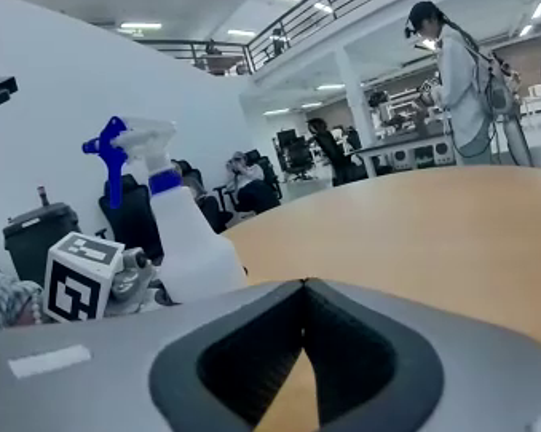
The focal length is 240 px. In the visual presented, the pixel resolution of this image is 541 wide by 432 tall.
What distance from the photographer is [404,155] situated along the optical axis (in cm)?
278.7

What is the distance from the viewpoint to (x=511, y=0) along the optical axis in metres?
1.354

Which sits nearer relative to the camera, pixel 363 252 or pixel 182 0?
pixel 363 252

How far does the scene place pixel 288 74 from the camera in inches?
140.06

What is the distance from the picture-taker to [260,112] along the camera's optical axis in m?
4.802

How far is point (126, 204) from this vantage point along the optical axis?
1928mm

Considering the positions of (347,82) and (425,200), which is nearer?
(425,200)

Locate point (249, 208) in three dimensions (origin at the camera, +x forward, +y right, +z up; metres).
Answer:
(2.334, -0.200, 0.073)

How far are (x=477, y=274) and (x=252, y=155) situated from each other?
2.609 meters

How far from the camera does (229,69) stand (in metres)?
3.974

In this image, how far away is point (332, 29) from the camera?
103.58 inches

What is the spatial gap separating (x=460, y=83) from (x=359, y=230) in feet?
3.778

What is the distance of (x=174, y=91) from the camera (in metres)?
2.328

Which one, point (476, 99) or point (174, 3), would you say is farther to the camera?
point (174, 3)

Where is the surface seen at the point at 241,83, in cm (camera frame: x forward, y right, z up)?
(389.7, -57.8, 232.4)

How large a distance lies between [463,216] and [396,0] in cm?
318.4

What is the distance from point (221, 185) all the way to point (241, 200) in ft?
1.436

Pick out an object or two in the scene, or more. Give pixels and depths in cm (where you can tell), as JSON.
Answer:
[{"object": "table", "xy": [501, 223], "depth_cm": 27.1}, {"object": "bottle", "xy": [176, 235]}]
